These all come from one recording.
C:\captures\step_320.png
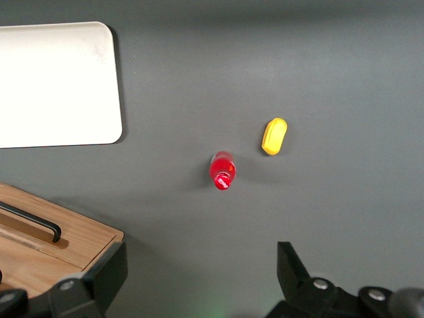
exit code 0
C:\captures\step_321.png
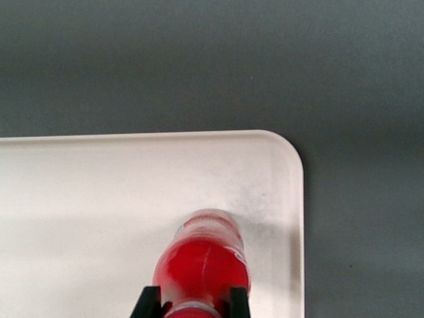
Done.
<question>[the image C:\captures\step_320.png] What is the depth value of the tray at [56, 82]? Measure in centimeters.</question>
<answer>Close to 58.5 centimeters.</answer>
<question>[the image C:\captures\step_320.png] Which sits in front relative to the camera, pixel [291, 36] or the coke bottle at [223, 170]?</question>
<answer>It looks like the coke bottle at [223, 170] is nearer.</answer>
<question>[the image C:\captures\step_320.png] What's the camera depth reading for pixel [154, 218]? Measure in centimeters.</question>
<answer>65.2 centimeters.</answer>
